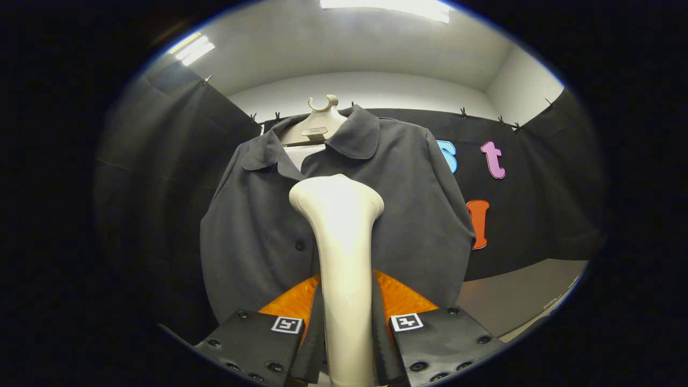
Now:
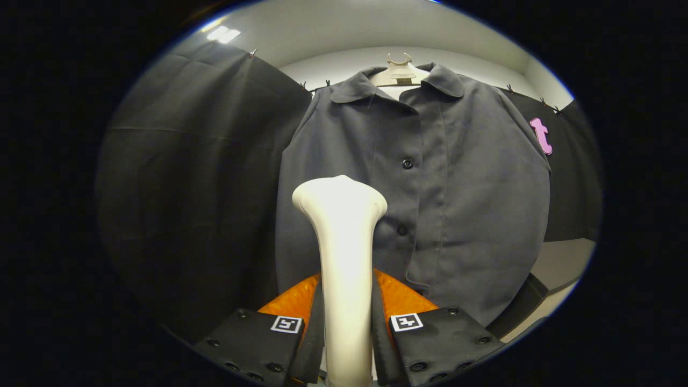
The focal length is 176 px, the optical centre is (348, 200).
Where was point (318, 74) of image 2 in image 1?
[269, 104]
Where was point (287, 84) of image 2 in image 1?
[236, 117]
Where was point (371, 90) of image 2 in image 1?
[275, 156]
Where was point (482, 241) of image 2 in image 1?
hidden
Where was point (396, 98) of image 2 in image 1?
[299, 166]
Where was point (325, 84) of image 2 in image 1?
[275, 116]
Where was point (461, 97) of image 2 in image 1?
[370, 157]
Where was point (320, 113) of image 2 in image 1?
[233, 179]
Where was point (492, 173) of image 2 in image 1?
[391, 251]
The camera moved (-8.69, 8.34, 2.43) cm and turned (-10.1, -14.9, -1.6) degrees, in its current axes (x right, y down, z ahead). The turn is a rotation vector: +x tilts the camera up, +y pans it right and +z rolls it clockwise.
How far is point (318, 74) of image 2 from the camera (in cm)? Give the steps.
In image 1: (269, 104)
Lens distortion: too large to triangulate
Depth by eye ≈ 192.7 cm
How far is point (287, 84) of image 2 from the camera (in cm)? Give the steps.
In image 1: (236, 117)
Lens distortion: too large to triangulate
Depth by eye ≈ 88.8 cm
